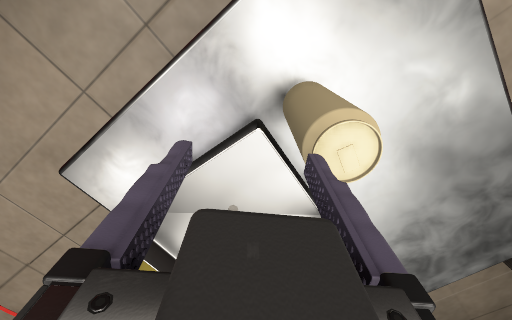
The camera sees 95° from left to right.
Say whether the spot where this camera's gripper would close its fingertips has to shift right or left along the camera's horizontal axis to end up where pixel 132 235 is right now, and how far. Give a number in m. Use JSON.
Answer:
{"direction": "left", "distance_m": 0.039}

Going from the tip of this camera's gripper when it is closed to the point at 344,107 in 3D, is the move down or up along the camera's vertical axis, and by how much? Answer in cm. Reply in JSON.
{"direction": "up", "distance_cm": 4.2}

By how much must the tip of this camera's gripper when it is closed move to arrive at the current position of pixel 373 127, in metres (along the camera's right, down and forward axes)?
(0.097, -0.024, 0.017)

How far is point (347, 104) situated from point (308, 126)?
0.039 meters

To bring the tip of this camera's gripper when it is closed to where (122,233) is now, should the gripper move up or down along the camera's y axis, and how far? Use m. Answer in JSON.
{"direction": "down", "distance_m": 0.027}

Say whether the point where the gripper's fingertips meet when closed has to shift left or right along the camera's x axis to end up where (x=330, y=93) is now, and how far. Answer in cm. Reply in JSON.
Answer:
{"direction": "right", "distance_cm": 8.3}

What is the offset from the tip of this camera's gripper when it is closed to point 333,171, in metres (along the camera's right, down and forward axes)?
(0.072, 0.012, 0.037)

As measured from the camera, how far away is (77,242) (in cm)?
155.8

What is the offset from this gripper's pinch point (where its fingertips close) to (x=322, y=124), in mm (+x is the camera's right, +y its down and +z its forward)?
(59, -28, 24)

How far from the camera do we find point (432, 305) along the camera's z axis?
7.0 centimetres

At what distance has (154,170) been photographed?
12.1cm

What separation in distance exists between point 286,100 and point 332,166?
14.8 centimetres

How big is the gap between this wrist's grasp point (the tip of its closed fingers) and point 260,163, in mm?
229

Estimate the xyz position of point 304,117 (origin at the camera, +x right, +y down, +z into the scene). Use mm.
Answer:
(46, -41, 225)

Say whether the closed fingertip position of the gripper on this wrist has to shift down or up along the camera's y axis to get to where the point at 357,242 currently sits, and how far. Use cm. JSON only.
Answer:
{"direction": "down", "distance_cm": 3.4}

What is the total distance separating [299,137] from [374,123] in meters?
0.064

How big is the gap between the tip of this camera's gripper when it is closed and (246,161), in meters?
0.227

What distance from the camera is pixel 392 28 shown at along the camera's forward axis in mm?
313

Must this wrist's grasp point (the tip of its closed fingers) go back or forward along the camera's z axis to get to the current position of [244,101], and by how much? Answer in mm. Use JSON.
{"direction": "forward", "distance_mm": 185}

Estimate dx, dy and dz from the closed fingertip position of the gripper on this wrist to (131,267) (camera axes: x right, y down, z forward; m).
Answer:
(-0.039, 0.039, -0.087)
